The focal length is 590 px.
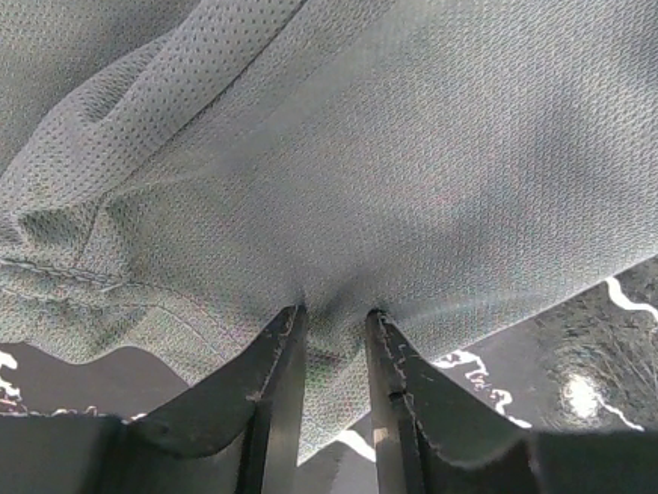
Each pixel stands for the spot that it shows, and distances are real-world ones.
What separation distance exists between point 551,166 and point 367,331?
0.05m

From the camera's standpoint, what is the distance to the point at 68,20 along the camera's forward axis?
0.381 feet

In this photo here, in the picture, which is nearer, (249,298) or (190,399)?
(190,399)

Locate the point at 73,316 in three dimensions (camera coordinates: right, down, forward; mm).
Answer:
(-62, 17, 143)

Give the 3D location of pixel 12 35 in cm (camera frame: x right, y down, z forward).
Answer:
(-6.4, -4.3, 11.9)

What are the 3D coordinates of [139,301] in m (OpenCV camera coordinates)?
(-0.047, 0.014, 0.147)

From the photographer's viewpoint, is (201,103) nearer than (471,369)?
Yes

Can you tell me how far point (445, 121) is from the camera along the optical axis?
0.12m

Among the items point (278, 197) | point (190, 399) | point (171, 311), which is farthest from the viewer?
point (171, 311)

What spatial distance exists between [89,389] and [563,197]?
15.3cm

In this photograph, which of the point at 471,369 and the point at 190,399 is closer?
the point at 190,399

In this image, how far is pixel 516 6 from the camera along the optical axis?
10.2cm

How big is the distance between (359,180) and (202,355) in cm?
7.0

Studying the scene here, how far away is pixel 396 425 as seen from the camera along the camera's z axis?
0.08 metres

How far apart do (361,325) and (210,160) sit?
0.176 feet

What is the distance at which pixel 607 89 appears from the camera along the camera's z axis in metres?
0.10

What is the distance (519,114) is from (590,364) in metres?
0.07

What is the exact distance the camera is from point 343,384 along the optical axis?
0.499ft

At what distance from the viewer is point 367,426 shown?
177mm

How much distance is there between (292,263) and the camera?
0.14 meters

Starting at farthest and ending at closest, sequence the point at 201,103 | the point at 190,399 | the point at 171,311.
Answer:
the point at 171,311 > the point at 201,103 > the point at 190,399

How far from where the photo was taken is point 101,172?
116 millimetres

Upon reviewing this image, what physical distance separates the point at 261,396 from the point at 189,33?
0.204 ft
